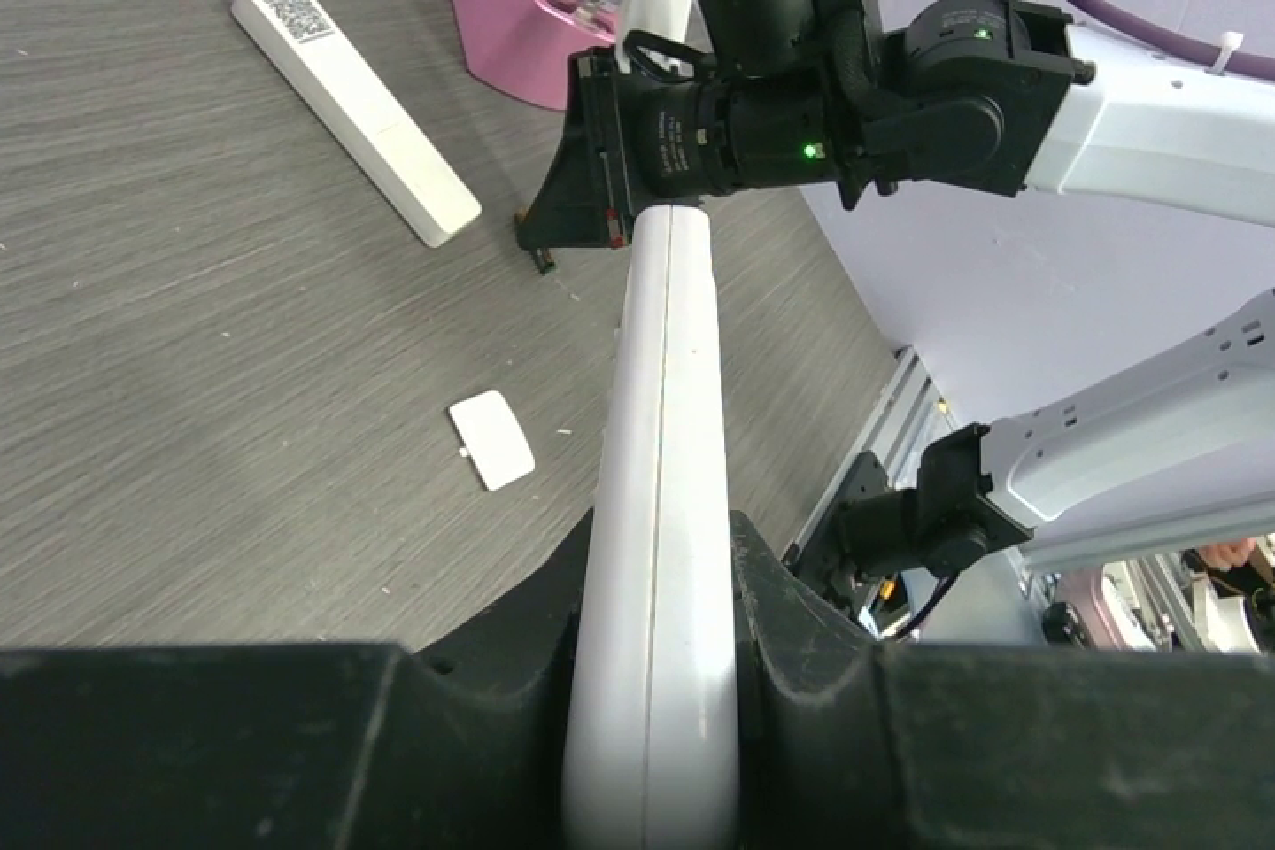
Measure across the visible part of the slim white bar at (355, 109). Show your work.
Real span ≈ 3.8 cm
Opposite edges: (330, 130), (383, 86)
Apparent span = √((383 − 330)² + (130 − 86)²) = 69 px
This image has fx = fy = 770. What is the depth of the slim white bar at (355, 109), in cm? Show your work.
Depth = focal length × real span / apparent span = 770 × 3.8 / 69 = 42.4 cm
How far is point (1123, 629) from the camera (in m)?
0.913
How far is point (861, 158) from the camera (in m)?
0.346
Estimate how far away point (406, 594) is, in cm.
35.2
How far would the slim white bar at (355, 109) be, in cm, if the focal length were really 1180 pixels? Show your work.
Depth = focal length × real span / apparent span = 1180 × 3.8 / 69 = 65.0 cm
